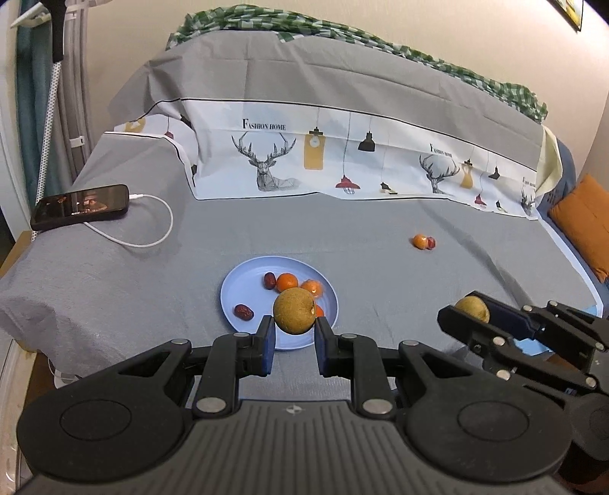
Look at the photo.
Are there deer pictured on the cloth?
Yes, there are.

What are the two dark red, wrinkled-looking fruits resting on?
A light blue plate

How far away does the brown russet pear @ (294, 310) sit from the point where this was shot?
Maybe 14.3 cm.

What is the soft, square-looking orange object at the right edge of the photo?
A cushion

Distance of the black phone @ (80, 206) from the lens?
Its depth is about 31.1 cm.

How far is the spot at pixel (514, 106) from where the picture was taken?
Close to 80.6 cm.

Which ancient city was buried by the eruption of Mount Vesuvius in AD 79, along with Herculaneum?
The Roman city of Pompeii was buried by that eruption.

